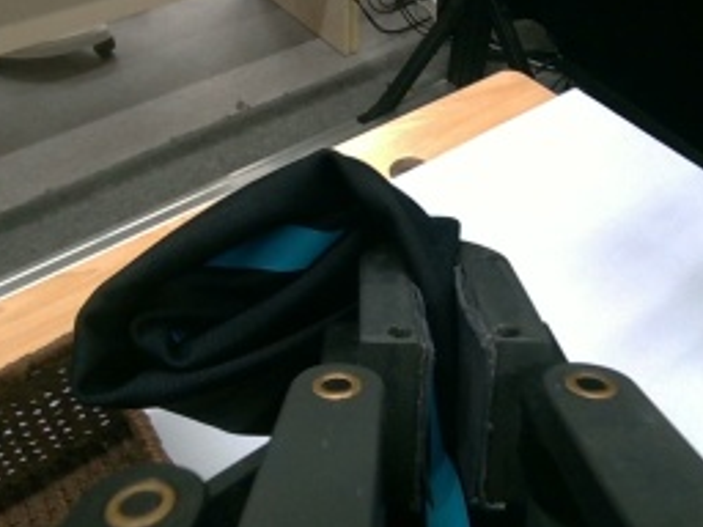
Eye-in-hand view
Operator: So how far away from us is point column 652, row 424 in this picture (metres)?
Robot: Estimated at 0.06 m.
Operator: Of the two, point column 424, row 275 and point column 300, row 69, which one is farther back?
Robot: That's point column 300, row 69.
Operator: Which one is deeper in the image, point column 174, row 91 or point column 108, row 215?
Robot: Point column 174, row 91 is farther.
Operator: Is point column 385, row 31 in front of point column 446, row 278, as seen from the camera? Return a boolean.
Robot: false
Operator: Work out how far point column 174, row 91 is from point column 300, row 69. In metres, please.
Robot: Around 0.39 m.
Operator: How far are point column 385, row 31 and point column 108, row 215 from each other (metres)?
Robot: ~1.09 m
